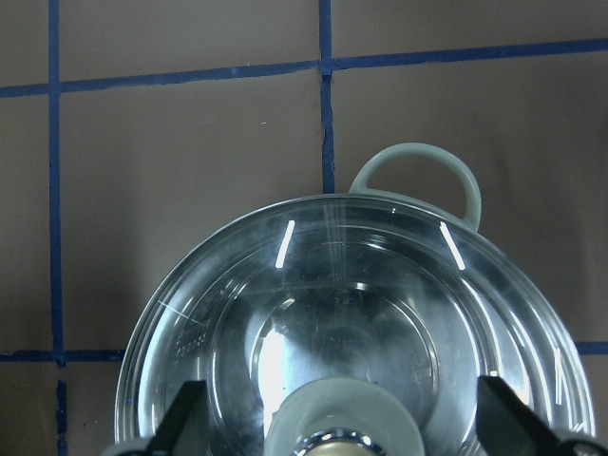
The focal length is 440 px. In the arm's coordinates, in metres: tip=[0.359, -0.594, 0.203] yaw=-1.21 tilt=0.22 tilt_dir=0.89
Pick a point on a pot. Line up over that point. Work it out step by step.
Pot: pixel (368, 285)
Spot straight below the gripper: (348, 329)
Offset right in the picture ≈ 0.014 m
Offset up in the picture ≈ 0.031 m
Picture right, in the arm's axes = (cos(yaw), sin(yaw)) = (cos(-1.21), sin(-1.21)) = (0.353, -0.936)
Picture up, in the arm's axes = (-sin(yaw), cos(yaw)) = (0.936, 0.353)
Move = offset right * picture right + offset up * picture up = 0.014 * (0.353, -0.936) + 0.031 * (0.936, 0.353) = (0.034, -0.002) m
Goal = tip + move = (0.359, -0.594) + (0.034, -0.002) = (0.393, -0.596) m
Length of the move = sqrt(0.034^2 + (-0.002)^2) = 0.034 m
Already lined up (within 0.02 m)? 0.034 >= 0.02, so no
